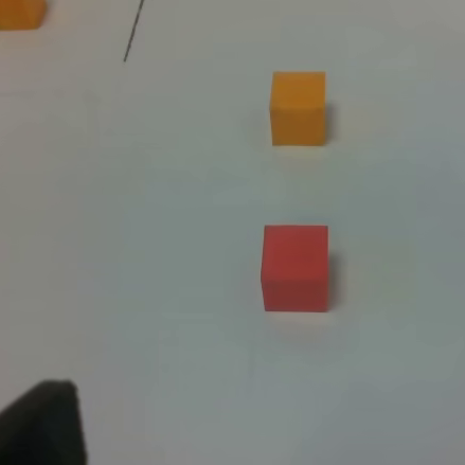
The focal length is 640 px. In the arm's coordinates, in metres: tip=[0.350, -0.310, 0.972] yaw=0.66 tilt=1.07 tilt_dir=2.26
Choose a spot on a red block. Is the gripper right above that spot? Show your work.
Red block: at (296, 268)
Spot straight below the gripper: below the picture
Error right in the picture ≈ -0.005 m
Error up in the picture ≈ 0.183 m
Picture right, in the arm's axes = (cos(yaw), sin(yaw)) = (cos(0.66), sin(0.66)) = (0.790, 0.613)
Picture up, in the arm's axes = (-sin(yaw), cos(yaw)) = (-0.613, 0.790)
Move = error right × picture right + error up × picture up = -0.005 × (0.790, 0.613) + 0.183 × (-0.613, 0.790) = (-0.116, 0.142) m
Goal = tip + move = (0.350, -0.310) + (-0.116, 0.142) = (0.234, -0.168) m
Length of the move = √((-0.116)² + 0.142²) = 0.183 m
Lined up (within 0.02 m)? 0.183 ≥ 0.02, so no
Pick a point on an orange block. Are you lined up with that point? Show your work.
Orange block: at (298, 108)
Spot straight below the gripper: below the picture
Error right in the picture ≈ 0.001 m
Error up in the picture ≈ 0.327 m
Picture right, in the arm's axes = (cos(yaw), sin(yaw)) = (cos(0.66), sin(0.66)) = (0.790, 0.613)
Picture up, in the arm's axes = (-sin(yaw), cos(yaw)) = (-0.613, 0.790)
Move = error right × picture right + error up × picture up = 0.001 × (0.790, 0.613) + 0.327 × (-0.613, 0.790) = (-0.200, 0.259) m
Goal = tip + move = (0.350, -0.310) + (-0.200, 0.259) = (0.150, -0.051) m
Length of the move = √((-0.200)² + 0.259²) = 0.327 m
Lined up (within 0.02 m)? 0.327 ≥ 0.02, so no
